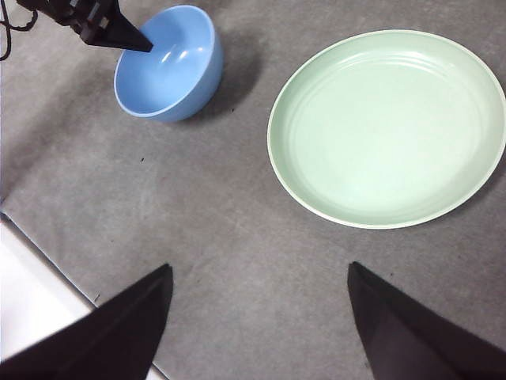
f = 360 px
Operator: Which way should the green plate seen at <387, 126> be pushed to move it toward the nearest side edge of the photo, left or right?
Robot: Right
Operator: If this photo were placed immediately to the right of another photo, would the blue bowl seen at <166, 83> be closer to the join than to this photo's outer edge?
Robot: Yes
